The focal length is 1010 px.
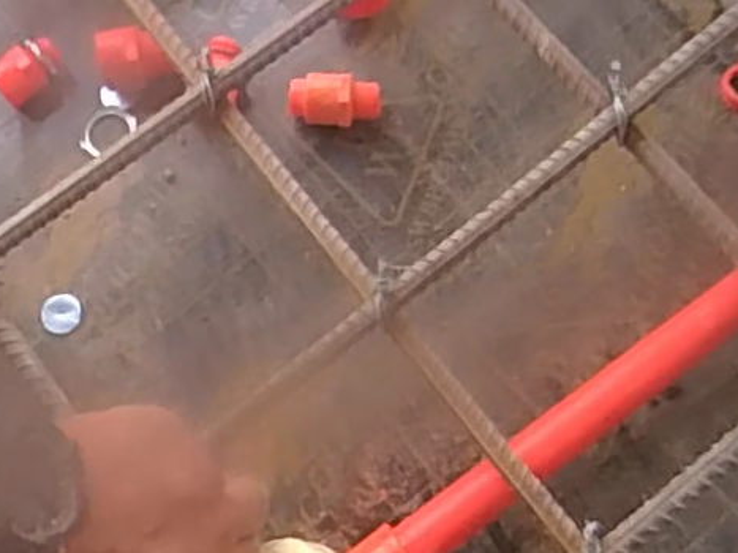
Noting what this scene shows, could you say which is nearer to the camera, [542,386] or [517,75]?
[542,386]

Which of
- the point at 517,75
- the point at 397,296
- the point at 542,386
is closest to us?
the point at 397,296

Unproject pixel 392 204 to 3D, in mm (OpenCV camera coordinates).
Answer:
(13, -40, 559)

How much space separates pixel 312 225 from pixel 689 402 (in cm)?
21.4

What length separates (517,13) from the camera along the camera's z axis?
522 millimetres

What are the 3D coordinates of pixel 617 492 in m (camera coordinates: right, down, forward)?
(0.124, 0.108, 0.506)

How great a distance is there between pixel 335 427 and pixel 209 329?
0.088 metres

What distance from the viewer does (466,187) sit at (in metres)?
0.558

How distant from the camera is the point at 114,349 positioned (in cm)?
54.7

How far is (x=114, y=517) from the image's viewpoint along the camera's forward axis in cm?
36.8

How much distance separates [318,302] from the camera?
55.0cm

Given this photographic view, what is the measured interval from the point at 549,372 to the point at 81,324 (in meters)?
0.252

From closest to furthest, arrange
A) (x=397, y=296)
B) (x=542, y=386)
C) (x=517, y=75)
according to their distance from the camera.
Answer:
1. (x=397, y=296)
2. (x=542, y=386)
3. (x=517, y=75)

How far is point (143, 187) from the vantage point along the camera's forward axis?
22.19 inches

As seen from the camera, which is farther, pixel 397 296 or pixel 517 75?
pixel 517 75

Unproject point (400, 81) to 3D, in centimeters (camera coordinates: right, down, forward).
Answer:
(1.8, -11.2, 58.0)

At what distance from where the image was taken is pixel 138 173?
0.567m

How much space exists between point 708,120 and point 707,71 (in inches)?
1.10

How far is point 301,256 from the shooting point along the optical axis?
555 millimetres

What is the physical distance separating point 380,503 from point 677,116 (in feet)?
0.884

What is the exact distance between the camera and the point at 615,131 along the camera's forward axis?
0.495 metres

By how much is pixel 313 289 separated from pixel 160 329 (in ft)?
0.283

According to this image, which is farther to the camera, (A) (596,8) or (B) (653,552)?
(A) (596,8)
